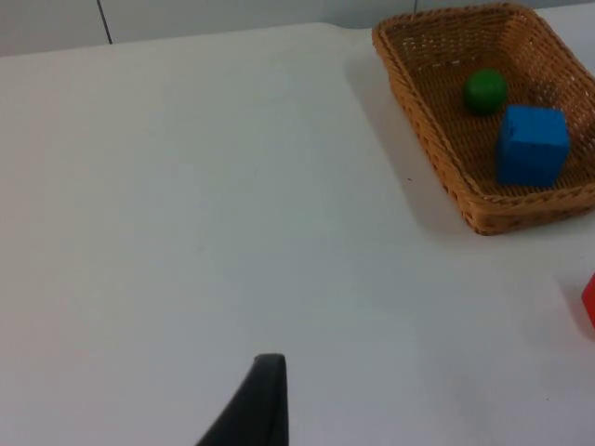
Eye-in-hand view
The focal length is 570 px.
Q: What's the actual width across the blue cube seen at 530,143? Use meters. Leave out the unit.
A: 0.062
